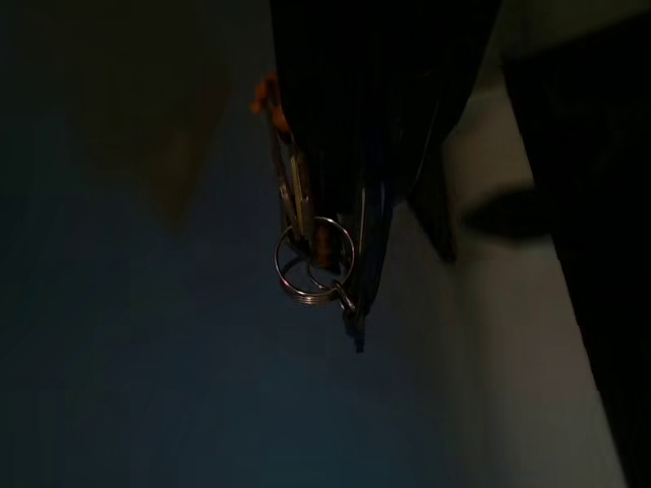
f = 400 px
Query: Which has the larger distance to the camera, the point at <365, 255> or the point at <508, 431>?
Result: point at <508, 431>
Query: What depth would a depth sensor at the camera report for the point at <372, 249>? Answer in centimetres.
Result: 9.1
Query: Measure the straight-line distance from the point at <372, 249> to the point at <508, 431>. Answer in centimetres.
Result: 91.2
